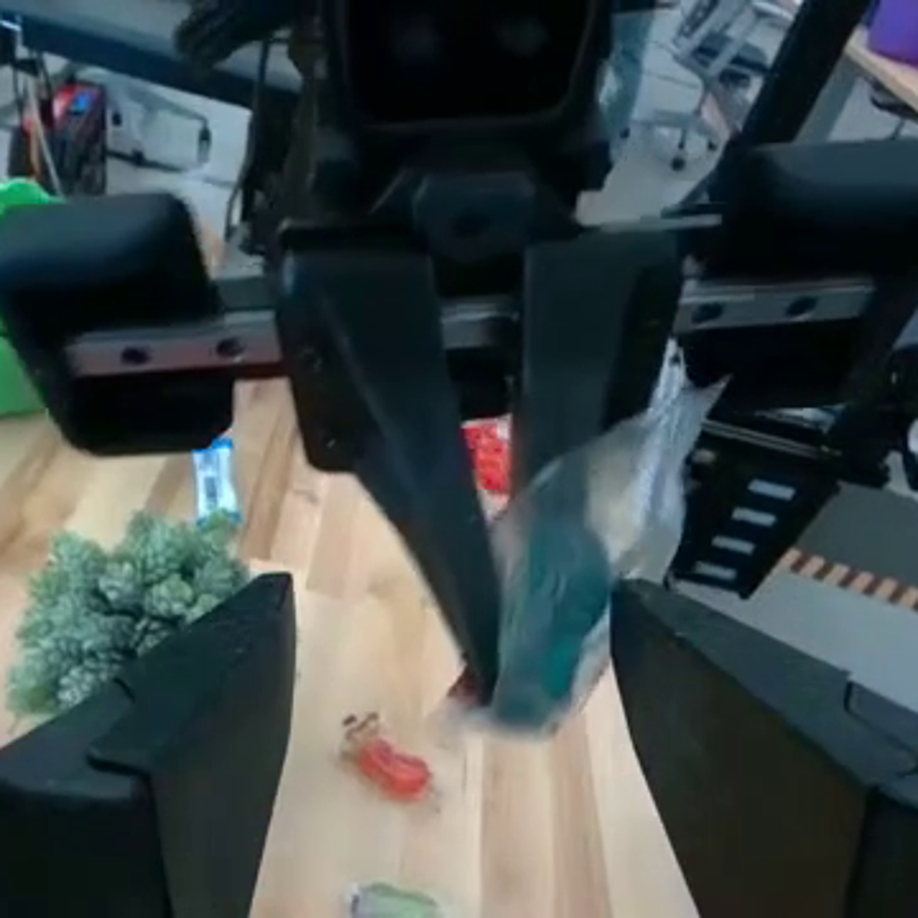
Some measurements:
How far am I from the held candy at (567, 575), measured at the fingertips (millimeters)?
It's 21 mm.
